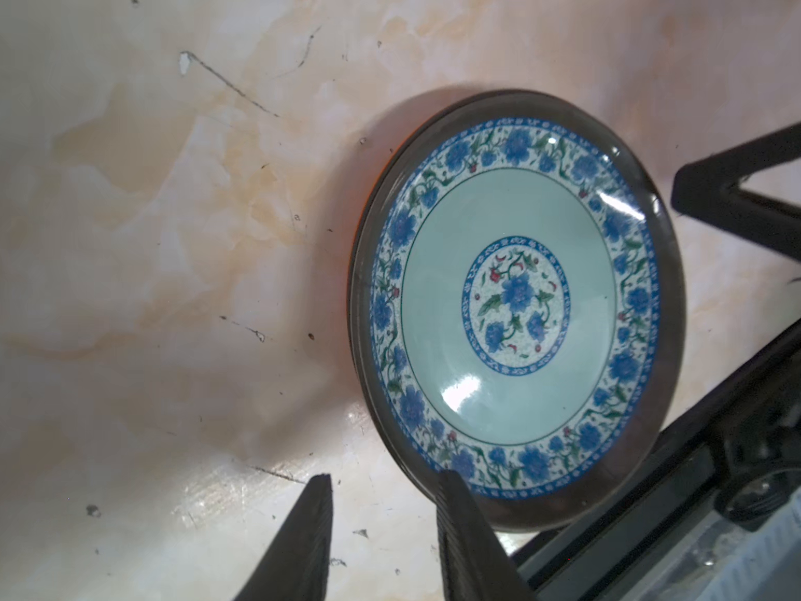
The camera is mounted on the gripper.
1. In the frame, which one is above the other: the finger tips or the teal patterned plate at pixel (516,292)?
The teal patterned plate at pixel (516,292).
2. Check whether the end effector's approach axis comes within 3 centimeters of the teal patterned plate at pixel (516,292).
no
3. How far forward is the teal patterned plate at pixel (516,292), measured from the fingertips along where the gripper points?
Approximately 7.4 centimeters.
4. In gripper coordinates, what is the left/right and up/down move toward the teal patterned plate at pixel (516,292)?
6.1 centimeters to the right; 2.3 centimeters up.
